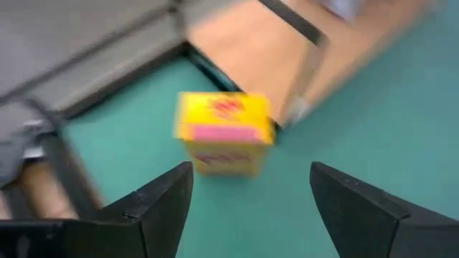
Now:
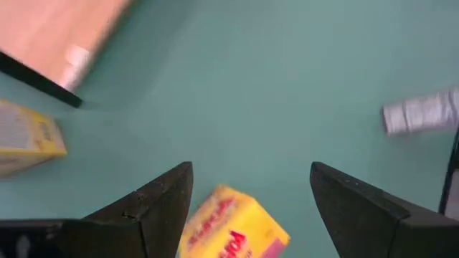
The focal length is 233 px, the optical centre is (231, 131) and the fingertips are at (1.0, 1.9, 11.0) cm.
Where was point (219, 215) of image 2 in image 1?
out of view
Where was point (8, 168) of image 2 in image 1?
[222, 167]
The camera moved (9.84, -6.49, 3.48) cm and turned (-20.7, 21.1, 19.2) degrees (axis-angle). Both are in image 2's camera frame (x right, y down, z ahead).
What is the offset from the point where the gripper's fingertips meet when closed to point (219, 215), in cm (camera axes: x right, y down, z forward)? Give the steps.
In image 1: out of view, so can't triangulate
Depth by eye ≈ 21.0 cm
Right of the camera = (x - centre x) × depth / focal length = (219 - 231) × 21.0 / 233 = -1.1 cm
Down from the camera = (y - centre y) × depth / focal length = (215 - 131) × 21.0 / 233 = 7.6 cm
Offset = (right, down, depth) - fingertips = (-1.1, 7.6, 21.0) - (1.0, 1.9, 11.0) = (-2.1, 5.7, 10.0) cm
Would closing now pinch that exact spot? no
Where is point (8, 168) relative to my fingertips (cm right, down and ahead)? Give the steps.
In image 1: (222, 167)
Lens distortion: small
Without the rotation = (222, 167) rotated by (20.7, -21.1, -19.2) degrees = (130, 99)
Disparity in x = 130 - 8 = 122 px
Pixels from centre = 130 - 231 = -101 px
Depth = (focal length × move right - pixels from centre × move ahead) / disparity = (233 × 9.84 - (-101) × 3.48) / 122 = (2292.72 - (-351.48)) / 122 = 2644.2 / 122 = 21.7 cm
Right of the camera ≈ -21.0 cm
Down from the camera ≈ 3.4 cm
Offset = (right, down, depth) - fingertips = (-21.0, 3.4, 21.7) - (1.0, 1.9, 11.0) = (-22.0, 1.5, 10.7) cm
Would closing now pinch that exact spot? no
